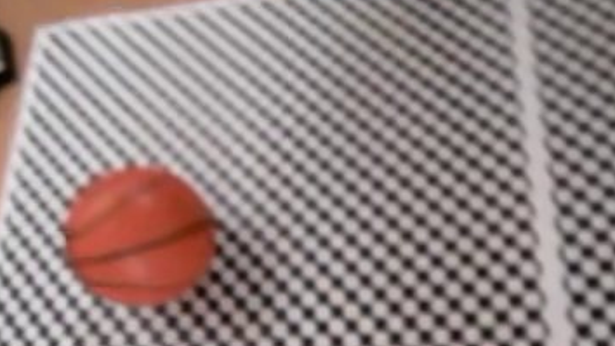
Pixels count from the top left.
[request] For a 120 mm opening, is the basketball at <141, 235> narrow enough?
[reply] Yes.
